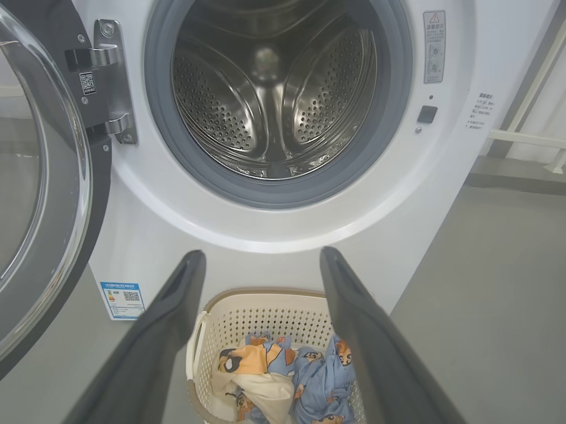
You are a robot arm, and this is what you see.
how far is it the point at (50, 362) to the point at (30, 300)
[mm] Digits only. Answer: 320
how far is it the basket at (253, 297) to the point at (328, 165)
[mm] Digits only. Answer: 265
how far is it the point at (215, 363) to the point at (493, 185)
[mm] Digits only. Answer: 1380
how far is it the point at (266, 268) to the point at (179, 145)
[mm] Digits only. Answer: 250
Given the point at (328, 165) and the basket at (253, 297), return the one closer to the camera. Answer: point at (328, 165)
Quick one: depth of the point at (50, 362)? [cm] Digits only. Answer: 48.1
